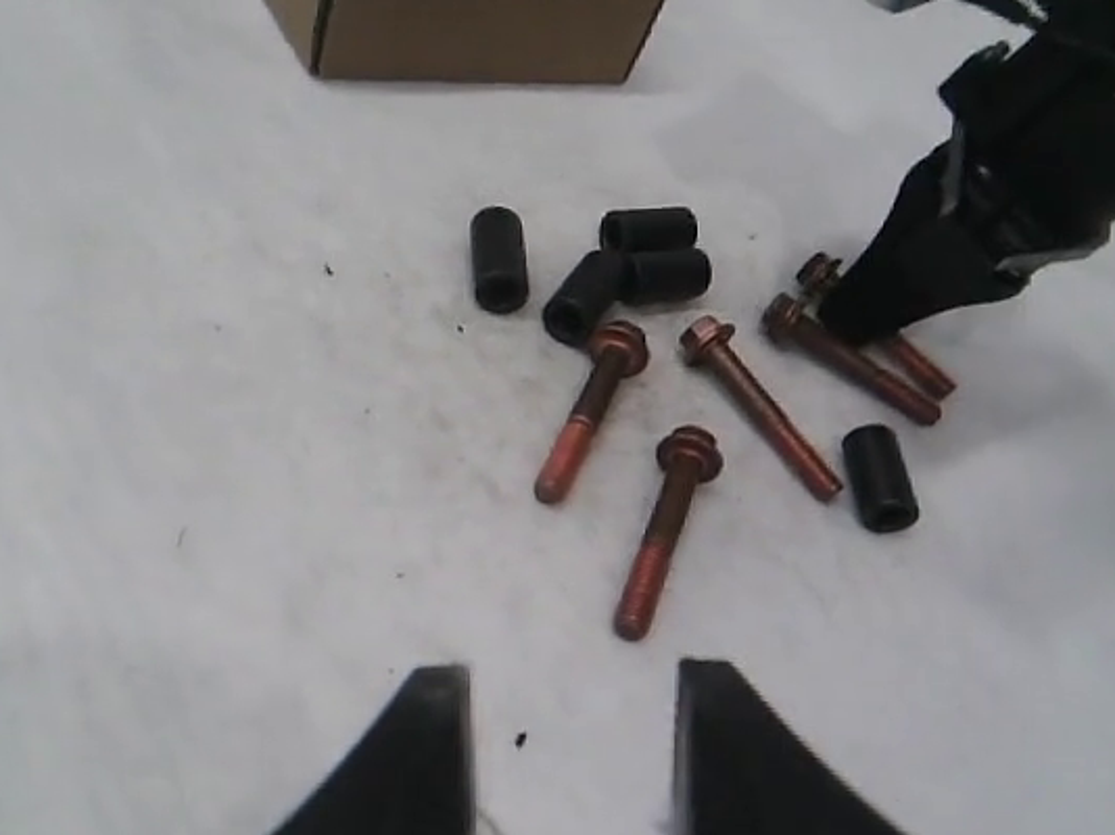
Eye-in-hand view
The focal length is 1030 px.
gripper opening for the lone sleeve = 17 millimetres.
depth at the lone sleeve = 307 millimetres.
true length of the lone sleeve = 34 millimetres.
